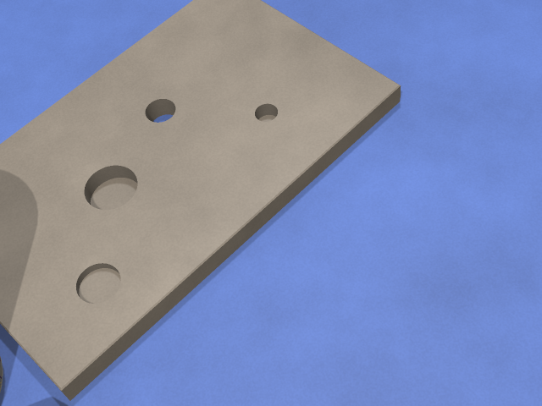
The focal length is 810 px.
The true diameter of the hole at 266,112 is 0.9 centimetres.
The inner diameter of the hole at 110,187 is 2.1 centimetres.
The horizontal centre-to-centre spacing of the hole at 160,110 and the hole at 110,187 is 4.0 centimetres.
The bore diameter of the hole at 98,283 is 1.6 centimetres.
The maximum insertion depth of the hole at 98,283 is 0.4 centimetres.
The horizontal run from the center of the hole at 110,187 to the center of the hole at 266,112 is 6.7 centimetres.
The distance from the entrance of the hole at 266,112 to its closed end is 0.7 centimetres.
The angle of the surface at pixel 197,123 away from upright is 90 degrees.
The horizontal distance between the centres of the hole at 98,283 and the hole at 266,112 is 9.4 centimetres.
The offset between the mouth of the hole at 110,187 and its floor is 0.8 centimetres.
